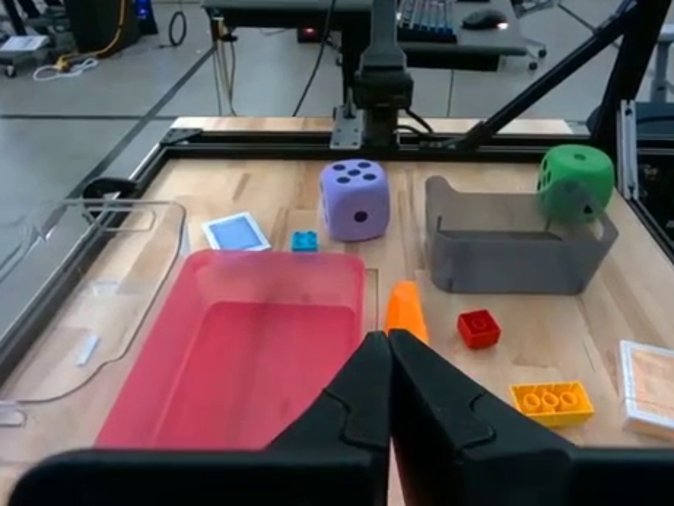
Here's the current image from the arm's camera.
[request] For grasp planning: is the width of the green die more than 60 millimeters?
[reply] yes
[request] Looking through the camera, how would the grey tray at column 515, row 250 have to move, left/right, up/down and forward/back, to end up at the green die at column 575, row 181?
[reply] 114 millimeters to the right, 91 millimeters up and 102 millimeters forward
